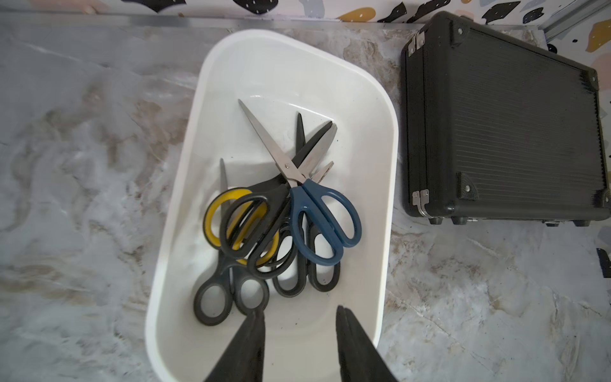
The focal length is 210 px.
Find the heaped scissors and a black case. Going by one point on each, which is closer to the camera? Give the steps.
Heaped scissors: pixel (308, 193), depth ≈ 17.8 cm
Black case: pixel (503, 150), depth ≈ 22.6 cm
Compare the depths: 17.8 < 22.6
Answer: heaped scissors
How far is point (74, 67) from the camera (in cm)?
17.6
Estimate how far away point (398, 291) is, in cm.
24.7
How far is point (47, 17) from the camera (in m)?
0.17
